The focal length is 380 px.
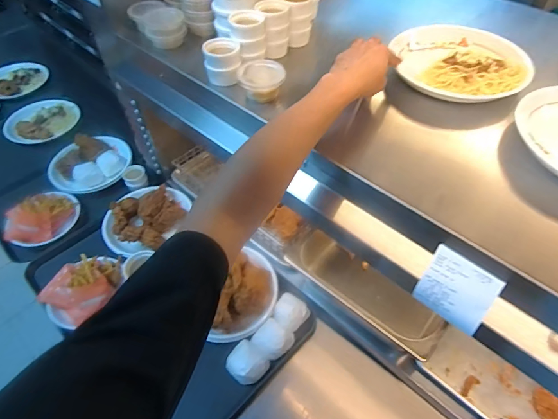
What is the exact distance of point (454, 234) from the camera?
42.7cm

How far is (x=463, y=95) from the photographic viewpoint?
1.890 ft

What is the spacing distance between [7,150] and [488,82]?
50.85 inches

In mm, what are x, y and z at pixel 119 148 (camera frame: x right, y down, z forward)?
(-465, -178, 1117)

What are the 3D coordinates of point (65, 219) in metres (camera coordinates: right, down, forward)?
(-0.531, 0.025, 0.956)

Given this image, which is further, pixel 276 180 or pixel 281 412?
pixel 281 412

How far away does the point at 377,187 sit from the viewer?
0.478 meters

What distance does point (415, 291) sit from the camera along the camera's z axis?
1.536 feet

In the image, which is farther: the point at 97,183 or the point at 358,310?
the point at 97,183

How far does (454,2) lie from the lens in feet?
2.649

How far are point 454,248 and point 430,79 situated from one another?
295mm

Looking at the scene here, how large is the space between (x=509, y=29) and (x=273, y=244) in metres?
0.641

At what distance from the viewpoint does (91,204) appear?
99.9 centimetres

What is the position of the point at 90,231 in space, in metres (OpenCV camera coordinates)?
(-0.472, 0.056, 0.961)

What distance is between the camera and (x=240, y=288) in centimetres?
76.5

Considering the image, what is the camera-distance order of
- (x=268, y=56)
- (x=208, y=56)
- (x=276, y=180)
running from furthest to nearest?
1. (x=268, y=56)
2. (x=208, y=56)
3. (x=276, y=180)

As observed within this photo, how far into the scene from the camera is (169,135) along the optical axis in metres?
0.963

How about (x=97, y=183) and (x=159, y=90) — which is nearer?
(x=159, y=90)

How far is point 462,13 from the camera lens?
78.0 centimetres

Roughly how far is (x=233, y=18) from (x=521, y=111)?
45.4 cm

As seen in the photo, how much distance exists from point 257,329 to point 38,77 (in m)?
1.231

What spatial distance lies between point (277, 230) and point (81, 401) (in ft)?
2.262

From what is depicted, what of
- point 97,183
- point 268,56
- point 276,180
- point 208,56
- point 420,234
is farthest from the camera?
point 97,183
